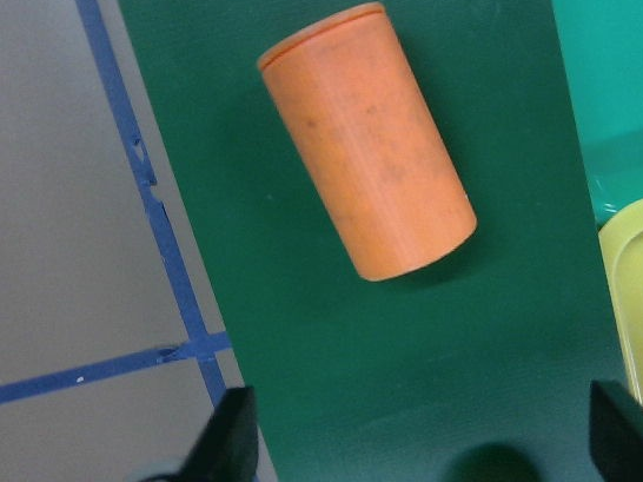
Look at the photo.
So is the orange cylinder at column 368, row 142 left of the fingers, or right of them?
left

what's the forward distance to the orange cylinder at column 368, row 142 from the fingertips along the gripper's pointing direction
16 mm

